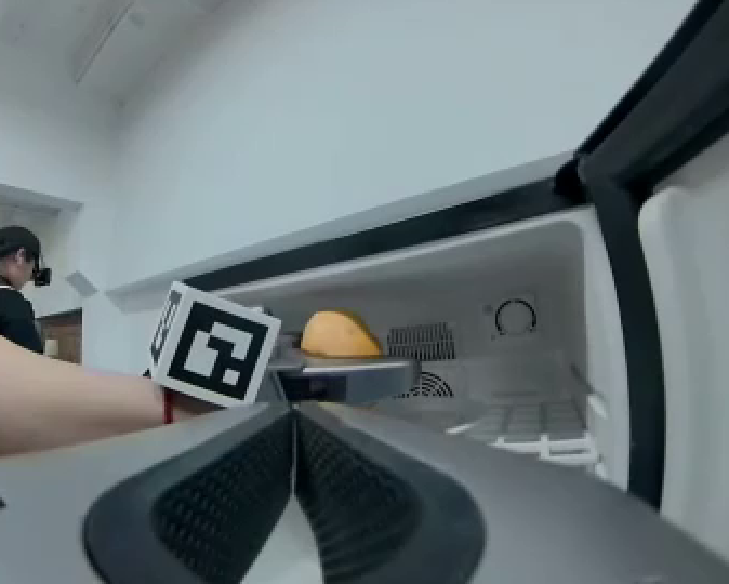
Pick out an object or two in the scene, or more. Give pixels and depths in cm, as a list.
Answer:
- fridge (520, 332): 38.5 cm
- fruit (340, 336): 27.1 cm

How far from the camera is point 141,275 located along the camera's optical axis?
1.554 m

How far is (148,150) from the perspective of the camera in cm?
163.0

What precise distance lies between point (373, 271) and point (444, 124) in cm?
77.0

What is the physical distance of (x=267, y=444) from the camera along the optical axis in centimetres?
9.7

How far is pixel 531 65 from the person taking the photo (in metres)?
0.732

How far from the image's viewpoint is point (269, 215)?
1.123 metres

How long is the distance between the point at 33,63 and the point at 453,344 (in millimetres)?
3181

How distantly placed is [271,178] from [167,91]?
4.306ft

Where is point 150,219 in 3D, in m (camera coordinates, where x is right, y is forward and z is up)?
(-1.186, 1.539, 0.390)

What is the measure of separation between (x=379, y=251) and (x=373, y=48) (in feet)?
3.458

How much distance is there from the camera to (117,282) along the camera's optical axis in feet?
5.586

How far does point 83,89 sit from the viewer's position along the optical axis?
1.668 meters

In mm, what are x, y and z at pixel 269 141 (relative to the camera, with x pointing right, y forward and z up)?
(-353, 1141, 582)

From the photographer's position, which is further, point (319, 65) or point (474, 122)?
point (319, 65)

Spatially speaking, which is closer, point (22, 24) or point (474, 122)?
point (474, 122)

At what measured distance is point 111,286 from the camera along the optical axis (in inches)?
69.03

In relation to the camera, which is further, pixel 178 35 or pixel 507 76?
pixel 178 35
